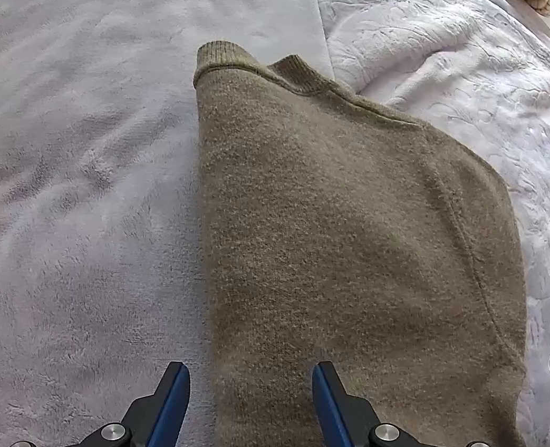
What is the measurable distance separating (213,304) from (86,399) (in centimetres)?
9.0

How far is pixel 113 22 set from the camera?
0.742ft

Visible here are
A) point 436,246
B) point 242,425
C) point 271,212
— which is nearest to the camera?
point 242,425

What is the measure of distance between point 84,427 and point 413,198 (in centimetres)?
23.7

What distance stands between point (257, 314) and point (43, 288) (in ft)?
0.412

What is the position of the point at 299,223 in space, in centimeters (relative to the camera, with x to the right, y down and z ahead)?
(1.1, 0.0, 15.4)

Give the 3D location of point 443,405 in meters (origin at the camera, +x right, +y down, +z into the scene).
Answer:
(0.101, 0.099, 0.149)

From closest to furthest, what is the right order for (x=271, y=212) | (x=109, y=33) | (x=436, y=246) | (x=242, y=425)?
(x=242, y=425), (x=271, y=212), (x=436, y=246), (x=109, y=33)

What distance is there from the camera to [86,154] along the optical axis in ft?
0.612

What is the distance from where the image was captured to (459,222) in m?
0.201

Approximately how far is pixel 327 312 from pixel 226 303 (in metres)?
0.047

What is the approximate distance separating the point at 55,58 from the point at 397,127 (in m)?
0.276

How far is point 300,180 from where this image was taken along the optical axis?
16.4 centimetres

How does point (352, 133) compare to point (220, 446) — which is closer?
point (220, 446)

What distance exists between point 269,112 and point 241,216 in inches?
2.63

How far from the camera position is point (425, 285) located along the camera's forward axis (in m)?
0.170

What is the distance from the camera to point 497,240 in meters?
0.202

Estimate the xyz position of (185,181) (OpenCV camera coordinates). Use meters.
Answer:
(-0.054, -0.027, 0.192)

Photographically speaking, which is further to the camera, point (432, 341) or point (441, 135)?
point (441, 135)

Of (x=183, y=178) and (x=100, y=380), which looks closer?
(x=100, y=380)

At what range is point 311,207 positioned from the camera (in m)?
0.160

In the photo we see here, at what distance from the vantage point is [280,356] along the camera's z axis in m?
0.132

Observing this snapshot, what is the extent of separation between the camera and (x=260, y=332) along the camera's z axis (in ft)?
0.444
